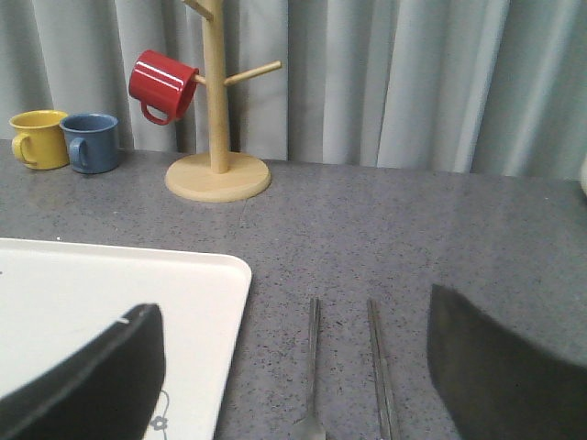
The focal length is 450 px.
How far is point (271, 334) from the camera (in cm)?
39.7
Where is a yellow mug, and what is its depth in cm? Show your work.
Pixel: (39, 147)
Edge pixels: (38, 110), (39, 169)
Apparent size = √((39 − 38)² + (169 − 110)²) = 59 px
Actual size ≈ 9.2 cm
Distance from the camera = focal length × actual size ÷ apparent size = 450 × 9.2 ÷ 59 = 70.2 cm
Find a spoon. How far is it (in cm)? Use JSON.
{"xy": [308, 425], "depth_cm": 32.3}
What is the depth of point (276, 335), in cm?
39.6
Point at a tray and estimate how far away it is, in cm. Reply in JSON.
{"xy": [64, 291], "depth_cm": 43.1}
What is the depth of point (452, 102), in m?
0.676
